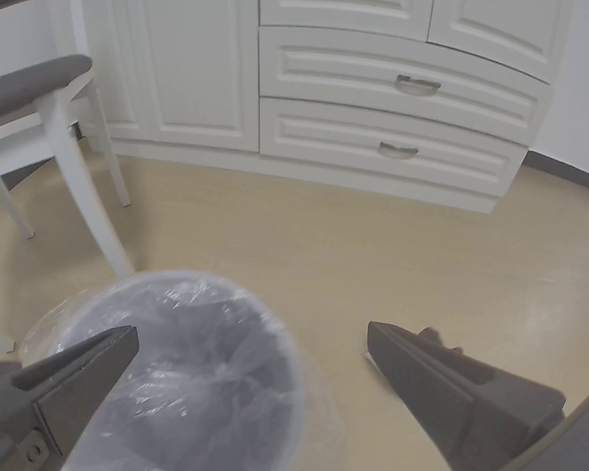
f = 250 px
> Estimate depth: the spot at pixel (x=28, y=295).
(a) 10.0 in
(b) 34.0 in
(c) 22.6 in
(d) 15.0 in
d
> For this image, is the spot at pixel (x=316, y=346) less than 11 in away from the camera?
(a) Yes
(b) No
b
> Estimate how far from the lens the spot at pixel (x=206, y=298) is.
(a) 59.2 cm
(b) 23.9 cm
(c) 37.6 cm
b
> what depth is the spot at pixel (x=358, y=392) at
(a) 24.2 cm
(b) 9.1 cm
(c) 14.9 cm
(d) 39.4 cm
d
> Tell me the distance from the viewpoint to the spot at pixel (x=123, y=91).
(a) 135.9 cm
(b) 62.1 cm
b
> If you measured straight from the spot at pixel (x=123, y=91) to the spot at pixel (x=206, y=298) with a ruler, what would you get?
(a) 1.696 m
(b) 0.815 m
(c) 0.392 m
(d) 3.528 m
b
